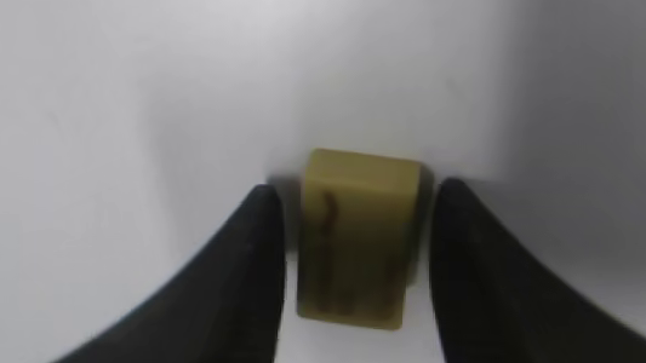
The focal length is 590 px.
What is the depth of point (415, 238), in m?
0.116
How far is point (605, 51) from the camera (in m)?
0.100
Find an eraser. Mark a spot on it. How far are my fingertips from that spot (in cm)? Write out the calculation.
Where the fingertips would meet: at (360, 226), depth ~ 12.1 cm
Eraser: at (354, 236), depth ~ 10.5 cm
Ahead = object depth - fingertip depth = 10.5 - 12.1 = -1.6 cm
Right of the fingertips ~ -0.1 cm
Down from the fingertips ~ -0.2 cm
Distance = sqrt(ahead**2 + right**2 + down**2) = sqrt((-1.6)**2 + (-0.1)**2 + (-0.2)**2) = 1.6 cm
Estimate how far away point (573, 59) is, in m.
0.101
